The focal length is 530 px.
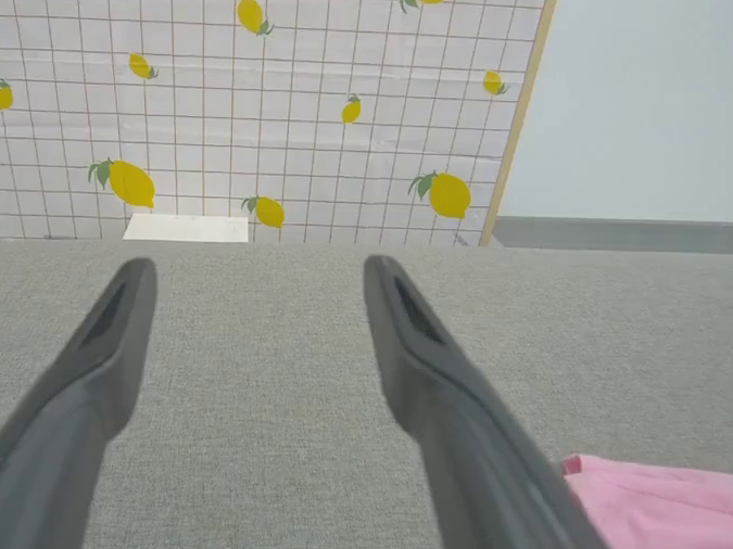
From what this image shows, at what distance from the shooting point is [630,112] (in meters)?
1.152

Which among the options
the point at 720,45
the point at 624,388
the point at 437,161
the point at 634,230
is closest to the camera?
the point at 624,388

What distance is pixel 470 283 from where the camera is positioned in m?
0.441

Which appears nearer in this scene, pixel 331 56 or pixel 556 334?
pixel 556 334

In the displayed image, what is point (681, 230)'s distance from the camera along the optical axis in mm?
1313

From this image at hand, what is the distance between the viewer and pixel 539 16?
2.791 ft

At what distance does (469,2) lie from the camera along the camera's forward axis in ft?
2.677

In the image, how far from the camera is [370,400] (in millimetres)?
316

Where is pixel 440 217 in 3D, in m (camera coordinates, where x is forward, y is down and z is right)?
(1.000, -0.104, 0.123)

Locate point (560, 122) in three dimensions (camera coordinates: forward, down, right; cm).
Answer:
(113.0, -29.9, 36.6)

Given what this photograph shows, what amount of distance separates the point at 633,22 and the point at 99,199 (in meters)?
1.004

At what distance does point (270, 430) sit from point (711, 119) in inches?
48.29

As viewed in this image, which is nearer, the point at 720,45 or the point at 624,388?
the point at 624,388

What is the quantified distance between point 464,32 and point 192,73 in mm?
415

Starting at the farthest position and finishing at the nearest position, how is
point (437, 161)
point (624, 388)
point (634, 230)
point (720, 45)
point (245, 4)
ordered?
point (634, 230)
point (720, 45)
point (437, 161)
point (245, 4)
point (624, 388)

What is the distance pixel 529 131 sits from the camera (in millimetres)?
1125

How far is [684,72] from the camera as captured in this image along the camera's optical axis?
3.706 feet

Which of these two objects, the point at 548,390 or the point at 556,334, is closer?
the point at 548,390

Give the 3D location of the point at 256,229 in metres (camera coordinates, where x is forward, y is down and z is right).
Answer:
(0.942, -0.082, -0.195)

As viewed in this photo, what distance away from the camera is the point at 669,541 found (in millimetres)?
276

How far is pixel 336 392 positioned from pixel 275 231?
0.669 metres

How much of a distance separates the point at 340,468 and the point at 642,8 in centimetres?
107.8

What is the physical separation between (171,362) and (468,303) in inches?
8.48
